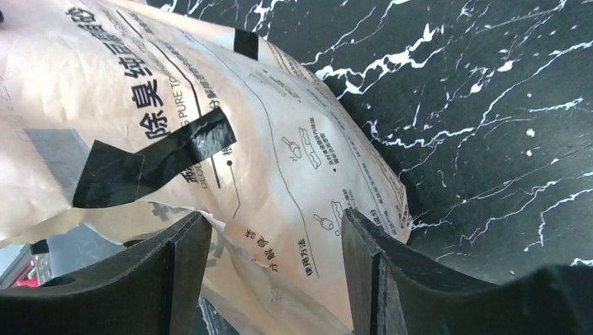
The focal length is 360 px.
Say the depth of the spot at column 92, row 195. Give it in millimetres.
122
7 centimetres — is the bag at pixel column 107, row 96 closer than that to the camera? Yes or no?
no
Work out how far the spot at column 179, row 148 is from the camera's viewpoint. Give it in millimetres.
147
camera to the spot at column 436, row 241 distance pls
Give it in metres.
0.264
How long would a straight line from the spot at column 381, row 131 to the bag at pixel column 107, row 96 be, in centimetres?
21.3
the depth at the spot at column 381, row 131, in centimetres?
29.4
